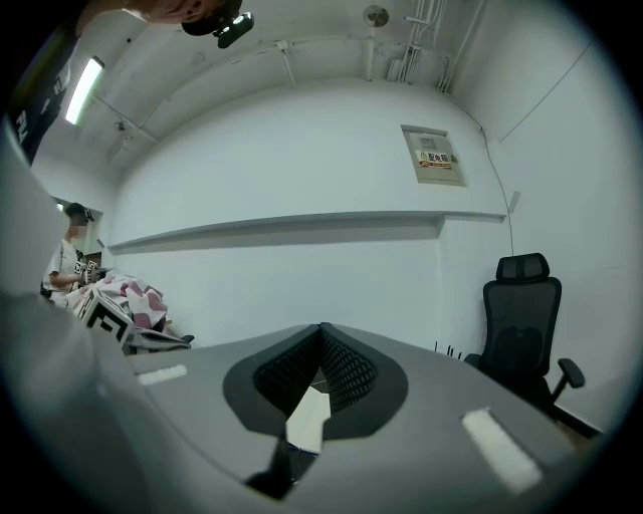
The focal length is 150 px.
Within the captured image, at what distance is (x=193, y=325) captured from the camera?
1041 mm

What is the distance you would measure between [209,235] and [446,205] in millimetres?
1769

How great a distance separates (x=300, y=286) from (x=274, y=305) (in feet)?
0.76

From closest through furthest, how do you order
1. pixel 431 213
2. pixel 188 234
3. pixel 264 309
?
pixel 431 213
pixel 264 309
pixel 188 234

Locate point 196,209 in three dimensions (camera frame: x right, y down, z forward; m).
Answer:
(-0.989, -0.351, 0.970)

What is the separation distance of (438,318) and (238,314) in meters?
1.45

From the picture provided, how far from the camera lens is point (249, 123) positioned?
101.5 cm

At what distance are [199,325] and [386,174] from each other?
1.86 metres

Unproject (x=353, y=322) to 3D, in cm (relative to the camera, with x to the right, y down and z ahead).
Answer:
(20.1, 45.0, 93.0)

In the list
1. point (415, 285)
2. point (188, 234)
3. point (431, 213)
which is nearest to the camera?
point (431, 213)

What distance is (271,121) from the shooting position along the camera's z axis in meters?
0.99

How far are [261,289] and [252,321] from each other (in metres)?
0.26

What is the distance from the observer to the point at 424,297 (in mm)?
897

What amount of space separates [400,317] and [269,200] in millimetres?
1142

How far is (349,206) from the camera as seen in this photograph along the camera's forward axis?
0.85 m

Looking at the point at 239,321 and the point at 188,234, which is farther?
the point at 188,234

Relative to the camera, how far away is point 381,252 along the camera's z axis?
95.6 cm

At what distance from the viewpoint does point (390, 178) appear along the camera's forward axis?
0.84 meters

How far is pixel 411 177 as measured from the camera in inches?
32.68

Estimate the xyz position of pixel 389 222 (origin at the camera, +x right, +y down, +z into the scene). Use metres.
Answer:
(0.453, -0.213, 0.969)

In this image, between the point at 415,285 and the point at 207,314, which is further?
the point at 207,314

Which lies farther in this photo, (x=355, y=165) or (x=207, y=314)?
(x=207, y=314)

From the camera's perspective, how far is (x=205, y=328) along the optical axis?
40.43 inches
